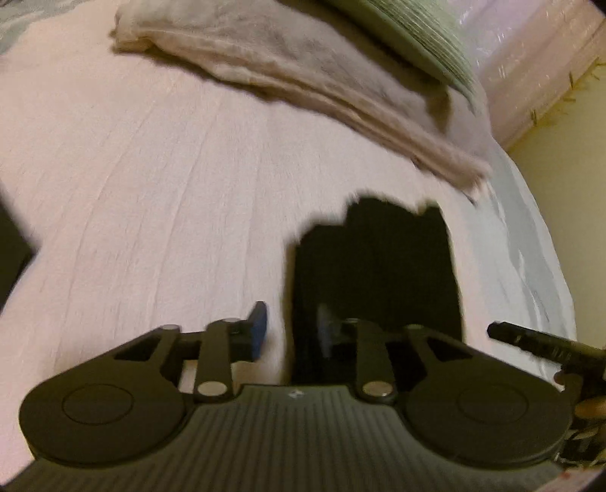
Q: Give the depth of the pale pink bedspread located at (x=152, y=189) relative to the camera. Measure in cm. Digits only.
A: 19.3
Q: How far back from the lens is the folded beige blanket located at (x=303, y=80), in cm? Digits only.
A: 32.0
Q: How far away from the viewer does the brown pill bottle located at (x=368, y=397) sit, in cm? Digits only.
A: brown pill bottle not found
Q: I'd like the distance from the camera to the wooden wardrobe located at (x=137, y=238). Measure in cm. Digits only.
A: no wooden wardrobe in view
